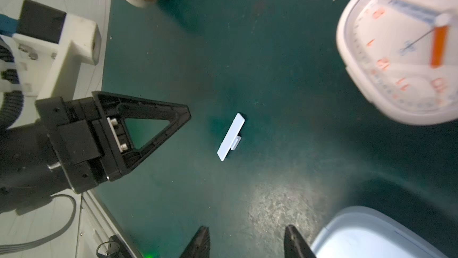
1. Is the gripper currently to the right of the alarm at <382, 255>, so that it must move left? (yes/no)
No
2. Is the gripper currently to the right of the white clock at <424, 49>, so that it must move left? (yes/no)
No
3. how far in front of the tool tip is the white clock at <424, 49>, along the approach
About 4.9 cm
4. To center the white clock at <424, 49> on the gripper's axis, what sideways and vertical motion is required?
Right by 10.2 cm; up by 8.4 cm
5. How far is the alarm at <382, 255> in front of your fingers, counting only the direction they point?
About 0.5 cm
